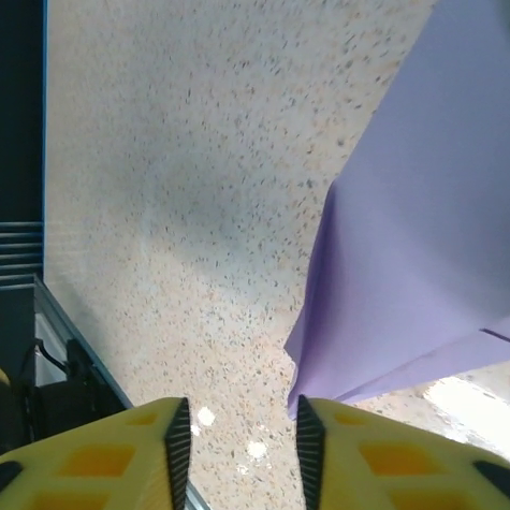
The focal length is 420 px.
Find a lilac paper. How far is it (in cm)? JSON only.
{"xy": [447, 241], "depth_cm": 16.3}
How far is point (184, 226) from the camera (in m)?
0.321
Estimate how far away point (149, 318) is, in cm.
37.9
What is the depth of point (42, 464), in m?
0.062
